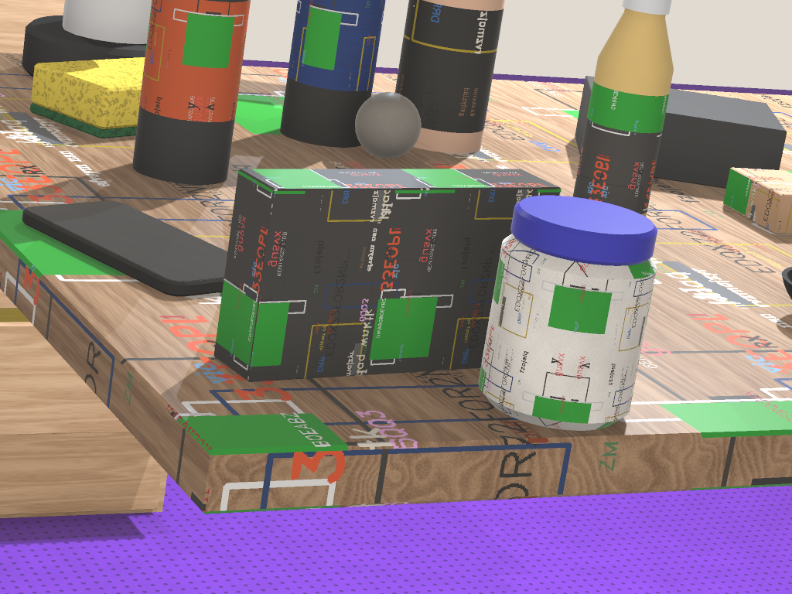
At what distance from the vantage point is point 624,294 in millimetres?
1000

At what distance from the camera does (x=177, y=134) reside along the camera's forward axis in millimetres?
1342

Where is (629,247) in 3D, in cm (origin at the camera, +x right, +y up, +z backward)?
(10.7, 2.2, -99.7)

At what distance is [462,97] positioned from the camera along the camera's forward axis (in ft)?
5.045

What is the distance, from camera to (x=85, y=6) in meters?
1.566

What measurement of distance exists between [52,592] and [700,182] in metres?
1.361

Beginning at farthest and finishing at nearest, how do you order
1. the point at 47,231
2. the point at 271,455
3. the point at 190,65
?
the point at 190,65 > the point at 47,231 > the point at 271,455

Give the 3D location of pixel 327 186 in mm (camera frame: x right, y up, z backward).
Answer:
(-32, 51, -1011)

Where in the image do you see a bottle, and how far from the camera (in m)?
(627, 109), 1.364 m

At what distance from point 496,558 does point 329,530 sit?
23.2 centimetres

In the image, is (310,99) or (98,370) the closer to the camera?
(98,370)

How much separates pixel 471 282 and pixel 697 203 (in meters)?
0.482

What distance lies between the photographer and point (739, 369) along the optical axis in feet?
3.785

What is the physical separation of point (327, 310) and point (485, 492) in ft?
0.374

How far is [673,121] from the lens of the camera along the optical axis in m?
1.559

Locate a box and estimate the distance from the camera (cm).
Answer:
[363, 269], 103.1 cm

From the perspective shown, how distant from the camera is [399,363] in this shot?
106.0 cm

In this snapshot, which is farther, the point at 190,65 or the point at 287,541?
the point at 287,541

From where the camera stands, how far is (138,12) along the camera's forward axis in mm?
1569
